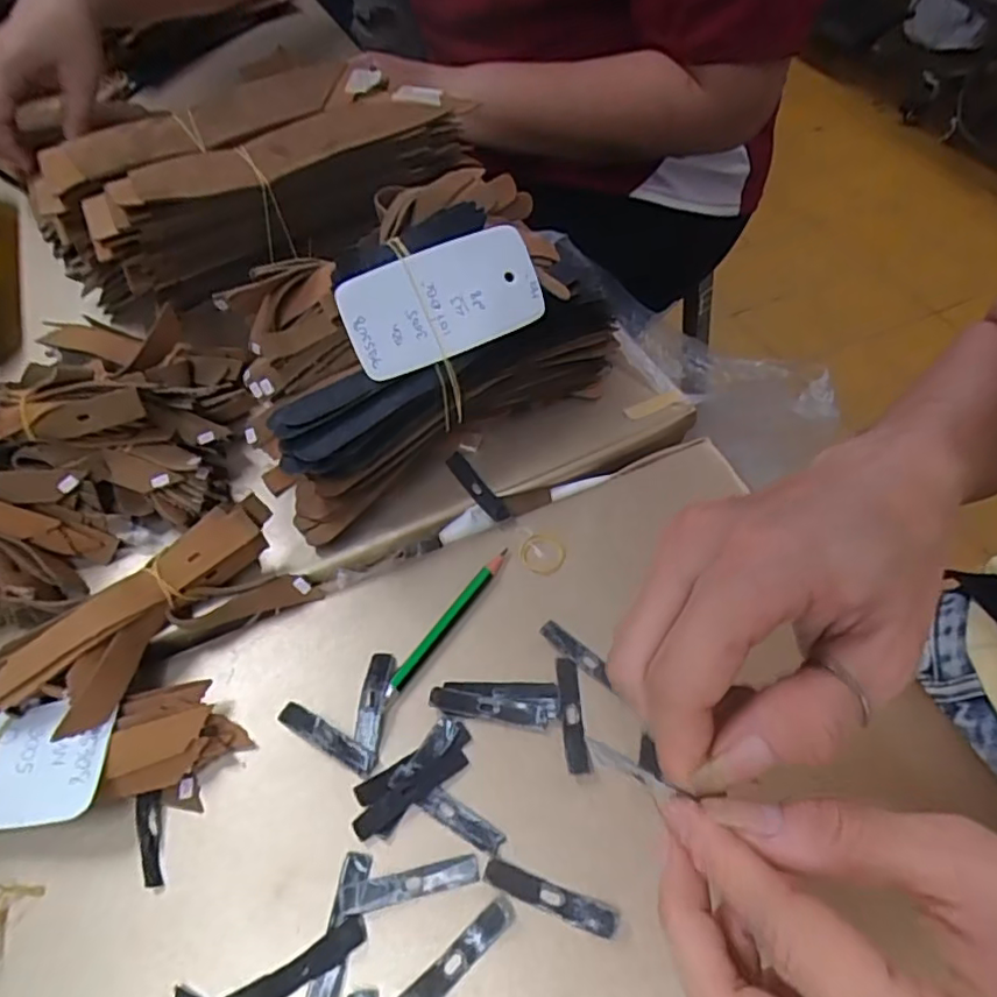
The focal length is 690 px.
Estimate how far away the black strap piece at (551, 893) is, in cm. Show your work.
Edges: (485, 870), (617, 927)
Actual size parallel to the image plane ≈ 5.6 cm
Apparent size = √((617 − 485)² + (927 − 870)²) = 144 px
Depth = focal length × actual size / apparent size = 690 × 5.6 / 144 = 26.8 cm
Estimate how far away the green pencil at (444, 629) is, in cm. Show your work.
Edges: (506, 549), (386, 697)
Actual size parallel to the image plane ≈ 9.3 cm
Apparent size = √((506 − 386)² + (697 − 549)²) = 191 px
Depth = focal length × actual size / apparent size = 690 × 9.3 / 191 = 33.6 cm
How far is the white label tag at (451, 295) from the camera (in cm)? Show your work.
Edges: (349, 338), (534, 264)
Actual size parallel to the image plane ≈ 10.2 cm
Apparent size = √((534 − 349)² + (338 − 264)²) = 199 px
Depth = focal length × actual size / apparent size = 690 × 10.2 / 199 = 35.4 cm
